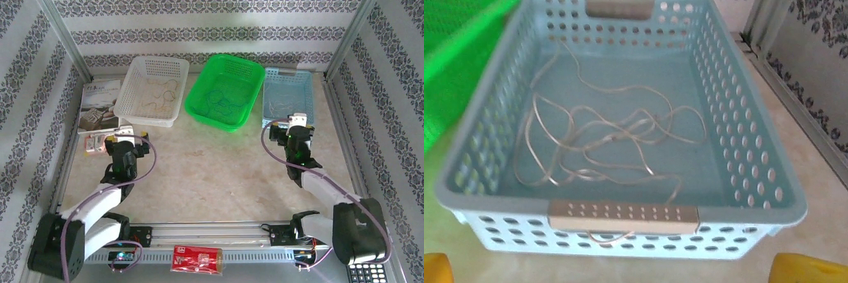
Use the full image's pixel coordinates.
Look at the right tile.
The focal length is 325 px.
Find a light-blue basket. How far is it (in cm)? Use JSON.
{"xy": [757, 195], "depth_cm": 22.2}
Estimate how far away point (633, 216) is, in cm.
16.7
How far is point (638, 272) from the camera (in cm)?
23.3
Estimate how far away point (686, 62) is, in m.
0.409
